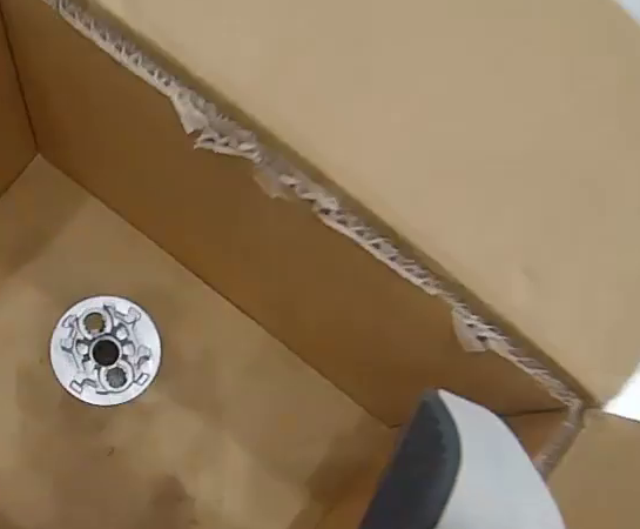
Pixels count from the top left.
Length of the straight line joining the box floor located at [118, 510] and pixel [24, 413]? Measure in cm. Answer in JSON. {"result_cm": 8.3}
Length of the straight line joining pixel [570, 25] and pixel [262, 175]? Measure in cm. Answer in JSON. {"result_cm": 12.8}
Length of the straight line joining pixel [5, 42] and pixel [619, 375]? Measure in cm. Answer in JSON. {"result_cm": 29.8}
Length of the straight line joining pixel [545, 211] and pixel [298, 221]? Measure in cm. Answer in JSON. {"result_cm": 8.9}
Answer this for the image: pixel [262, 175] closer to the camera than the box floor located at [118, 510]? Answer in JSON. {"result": true}
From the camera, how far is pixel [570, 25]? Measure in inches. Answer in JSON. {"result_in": 10.2}
